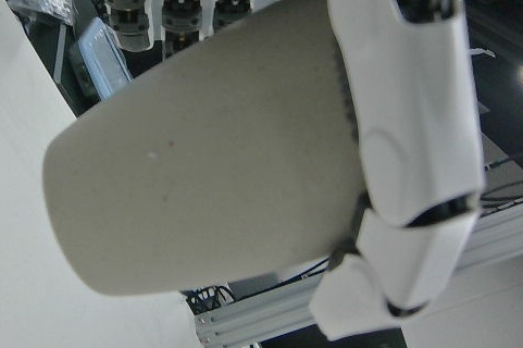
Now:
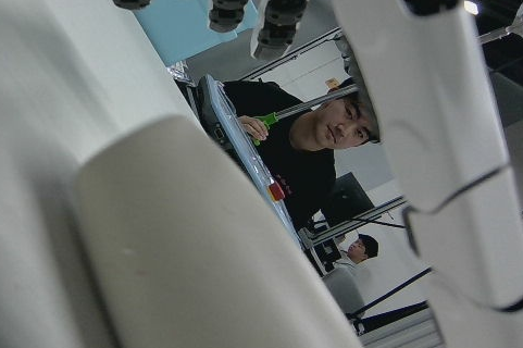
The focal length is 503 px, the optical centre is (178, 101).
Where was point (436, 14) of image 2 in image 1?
on the gripper
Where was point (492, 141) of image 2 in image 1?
moved
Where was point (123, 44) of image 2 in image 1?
out of view
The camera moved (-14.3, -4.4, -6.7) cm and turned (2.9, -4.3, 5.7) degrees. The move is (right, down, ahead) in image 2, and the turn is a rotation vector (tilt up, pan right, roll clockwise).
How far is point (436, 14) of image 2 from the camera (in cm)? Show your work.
Match in image 1: it moves with the camera, so can't triangulate
Depth by eye: about 6.9 cm
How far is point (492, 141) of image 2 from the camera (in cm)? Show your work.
Match in image 1: it moved, so can't triangulate
Depth by eye: about 7.5 cm
